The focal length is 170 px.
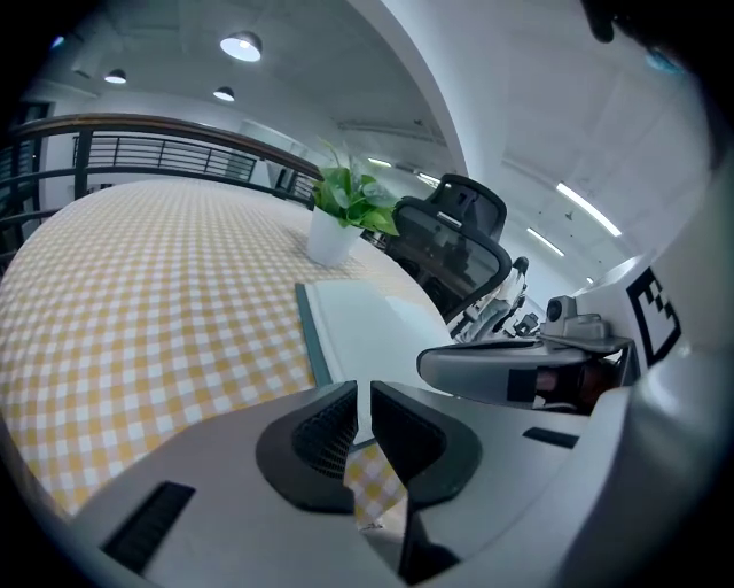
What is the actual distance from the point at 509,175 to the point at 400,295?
4653 mm

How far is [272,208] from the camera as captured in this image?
0.498 metres

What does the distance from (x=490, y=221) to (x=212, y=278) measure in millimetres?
741

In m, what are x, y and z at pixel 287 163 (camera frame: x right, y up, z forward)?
(-0.441, 0.737, 0.780)

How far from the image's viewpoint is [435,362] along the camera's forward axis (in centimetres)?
10.4

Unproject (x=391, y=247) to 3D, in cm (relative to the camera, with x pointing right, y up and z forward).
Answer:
(11.6, 22.2, 77.7)

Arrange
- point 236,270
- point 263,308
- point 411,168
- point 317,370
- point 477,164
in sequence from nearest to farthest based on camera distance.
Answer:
point 317,370
point 263,308
point 236,270
point 477,164
point 411,168

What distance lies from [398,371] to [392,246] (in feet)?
2.177

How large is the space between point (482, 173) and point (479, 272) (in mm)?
3174

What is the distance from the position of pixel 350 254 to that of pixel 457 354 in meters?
0.425

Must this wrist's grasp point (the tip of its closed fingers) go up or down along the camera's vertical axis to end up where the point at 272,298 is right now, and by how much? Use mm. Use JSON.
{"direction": "up", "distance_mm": 50}

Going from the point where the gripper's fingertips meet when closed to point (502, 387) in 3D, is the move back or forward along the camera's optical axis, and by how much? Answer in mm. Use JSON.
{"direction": "back", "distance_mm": 36}

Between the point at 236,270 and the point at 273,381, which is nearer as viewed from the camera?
the point at 273,381

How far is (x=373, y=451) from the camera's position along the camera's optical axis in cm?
10.9

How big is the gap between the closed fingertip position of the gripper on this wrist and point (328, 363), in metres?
0.069

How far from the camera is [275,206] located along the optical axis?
53.8 centimetres

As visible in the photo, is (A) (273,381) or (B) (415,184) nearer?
(A) (273,381)

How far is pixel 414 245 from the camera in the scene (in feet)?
2.268

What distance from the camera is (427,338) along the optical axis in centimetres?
28.7

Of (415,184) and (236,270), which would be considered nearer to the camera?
(236,270)

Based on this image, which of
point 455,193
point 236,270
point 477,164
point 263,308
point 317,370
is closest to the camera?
point 317,370

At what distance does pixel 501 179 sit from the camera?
9.901ft

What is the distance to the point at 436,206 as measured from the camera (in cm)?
54.9

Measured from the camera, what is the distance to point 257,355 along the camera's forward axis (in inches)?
5.08

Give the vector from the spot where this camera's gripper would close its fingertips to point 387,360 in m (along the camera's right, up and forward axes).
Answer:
(0.017, -0.026, 0.094)

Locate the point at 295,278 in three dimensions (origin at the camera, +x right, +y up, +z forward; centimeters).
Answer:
(-10.7, 2.6, 25.0)

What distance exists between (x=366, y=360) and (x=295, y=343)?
0.263ft
